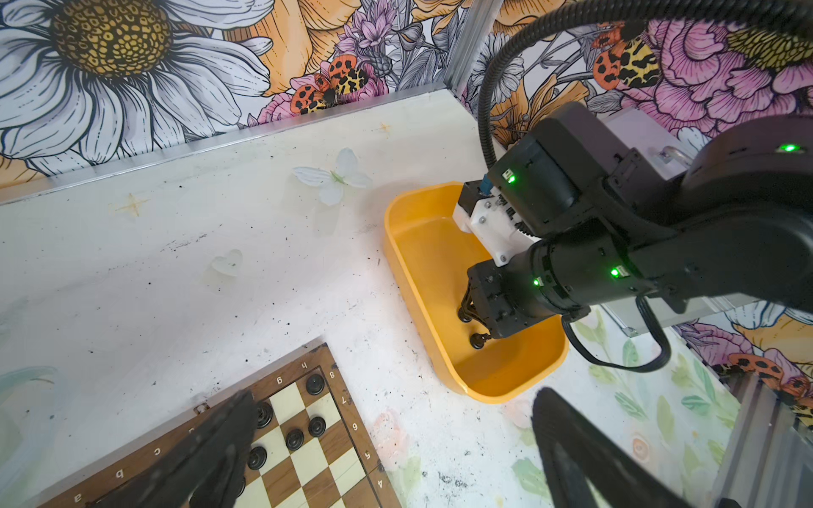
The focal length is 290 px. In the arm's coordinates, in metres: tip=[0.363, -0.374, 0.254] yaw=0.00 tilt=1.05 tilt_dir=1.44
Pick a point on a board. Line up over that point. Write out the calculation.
Board: at (331, 473)
Going straight down, the gripper lands at: (343, 430)
Offset right in the picture ≈ -0.006 m
Offset up in the picture ≈ -0.031 m
Picture right, in the arm's axes = (cos(yaw), sin(yaw)) = (cos(0.00), sin(0.00)) = (1.000, 0.000)
Picture up, in the arm's axes = (-sin(yaw), cos(yaw)) = (0.000, 1.000)
Move = offset right * picture right + offset up * picture up = -0.006 * (1.000, 0.000) + (-0.031) * (0.000, 1.000) = (-0.006, -0.031) m
Target = tip + move = (0.363, -0.374) + (-0.006, -0.031) = (0.357, -0.405) m
Distance to move = sqrt((-0.006)^2 + (-0.031)^2) = 0.032 m
Lined up before moving (within 0.02 m)? 0.032 >= 0.02, so no
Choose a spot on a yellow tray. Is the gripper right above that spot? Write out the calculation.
Yellow tray: at (430, 251)
Going straight down, the gripper lands at: (343, 430)
Offset right in the picture ≈ 0.105 m
Offset up in the picture ≈ 0.207 m
Picture right, in the arm's axes = (cos(yaw), sin(yaw)) = (cos(0.00), sin(0.00)) = (1.000, 0.000)
Picture up, in the arm's axes = (-sin(yaw), cos(yaw)) = (0.000, 1.000)
Move = offset right * picture right + offset up * picture up = 0.105 * (1.000, 0.000) + 0.207 * (0.000, 1.000) = (0.105, 0.207) m
Target = tip + move = (0.363, -0.374) + (0.105, 0.207) = (0.468, -0.167) m
Distance to move = sqrt(0.105^2 + 0.207^2) = 0.232 m
Lined up (within 0.02 m)? 0.232 >= 0.02, so no
